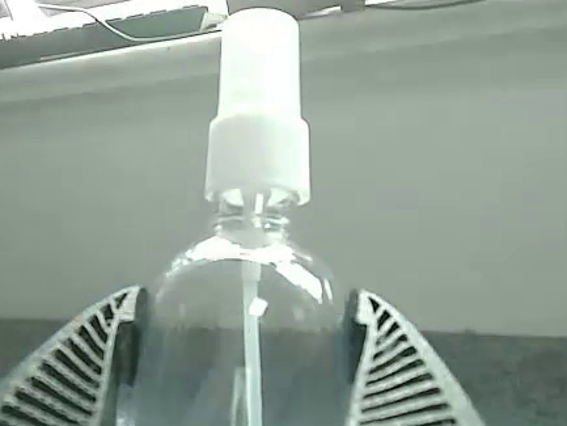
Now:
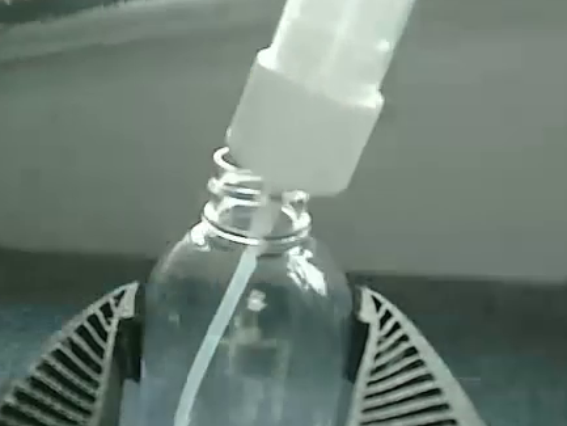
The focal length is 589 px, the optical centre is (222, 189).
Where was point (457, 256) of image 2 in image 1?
hidden
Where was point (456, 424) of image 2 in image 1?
on the gripper
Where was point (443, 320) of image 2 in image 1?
hidden
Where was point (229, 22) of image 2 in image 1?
[155, 79]
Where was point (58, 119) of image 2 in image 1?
out of view
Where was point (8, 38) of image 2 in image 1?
out of view
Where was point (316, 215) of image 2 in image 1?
hidden
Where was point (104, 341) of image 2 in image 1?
on the gripper
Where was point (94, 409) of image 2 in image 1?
on the gripper
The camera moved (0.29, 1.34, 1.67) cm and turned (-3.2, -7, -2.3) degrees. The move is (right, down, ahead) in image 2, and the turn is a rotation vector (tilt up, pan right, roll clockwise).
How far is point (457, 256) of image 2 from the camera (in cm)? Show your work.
Same point in image 1: hidden, so can't triangulate
Estimated depth ~ 46.7 cm
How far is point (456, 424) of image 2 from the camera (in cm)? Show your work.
Same point in image 1: it moves with the camera, so can't triangulate
Estimated depth ~ 8.4 cm
